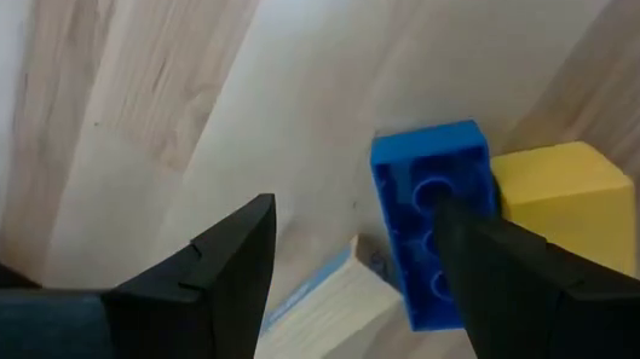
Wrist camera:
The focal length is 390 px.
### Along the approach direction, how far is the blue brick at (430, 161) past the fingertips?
0.6 cm

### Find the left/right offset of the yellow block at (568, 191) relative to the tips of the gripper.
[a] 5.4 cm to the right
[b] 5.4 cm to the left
a

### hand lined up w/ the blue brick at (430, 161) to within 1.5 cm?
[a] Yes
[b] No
b

